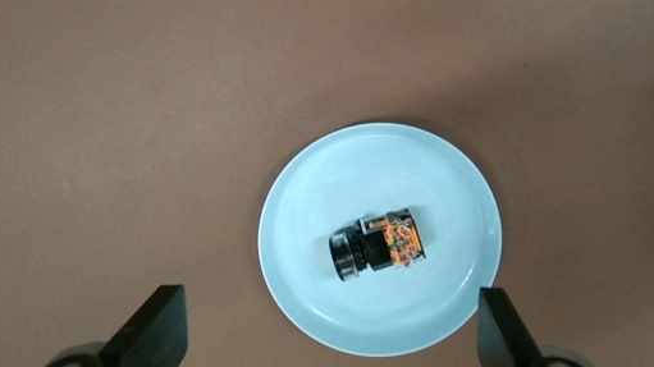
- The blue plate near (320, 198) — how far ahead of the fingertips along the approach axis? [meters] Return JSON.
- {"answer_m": 0.22}
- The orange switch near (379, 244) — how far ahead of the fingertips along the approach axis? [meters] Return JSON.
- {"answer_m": 0.20}
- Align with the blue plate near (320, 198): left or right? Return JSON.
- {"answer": "left"}
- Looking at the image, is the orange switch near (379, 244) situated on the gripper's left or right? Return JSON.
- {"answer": "right"}
